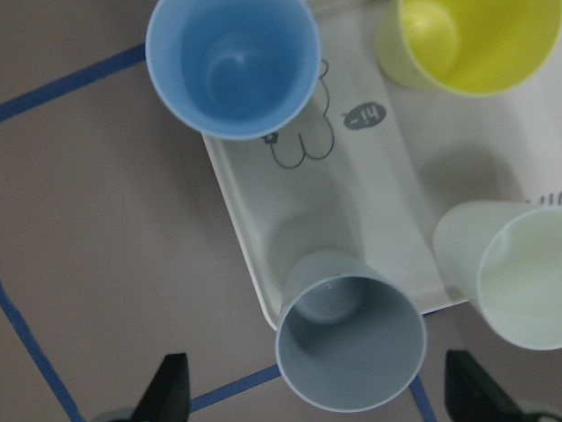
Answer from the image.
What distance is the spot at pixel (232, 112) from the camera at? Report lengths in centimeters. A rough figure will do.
around 26 cm
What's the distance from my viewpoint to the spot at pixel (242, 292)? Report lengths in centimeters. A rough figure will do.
around 29 cm
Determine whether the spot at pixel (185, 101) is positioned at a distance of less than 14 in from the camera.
yes
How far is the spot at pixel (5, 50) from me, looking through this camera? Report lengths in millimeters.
around 254 mm
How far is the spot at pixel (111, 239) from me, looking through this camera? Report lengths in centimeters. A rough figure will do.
around 28 cm
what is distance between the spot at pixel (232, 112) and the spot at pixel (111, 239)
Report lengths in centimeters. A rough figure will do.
around 12 cm
